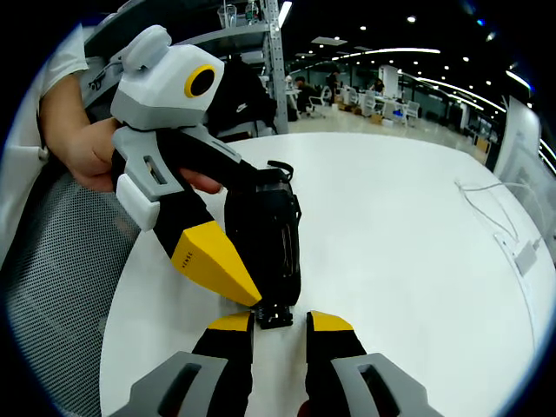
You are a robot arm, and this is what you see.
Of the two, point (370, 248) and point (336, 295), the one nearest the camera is point (336, 295).
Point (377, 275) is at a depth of 145 mm.
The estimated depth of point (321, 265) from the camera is 160 mm.
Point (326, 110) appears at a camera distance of 3427 mm.
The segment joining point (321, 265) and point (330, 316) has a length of 71 mm.
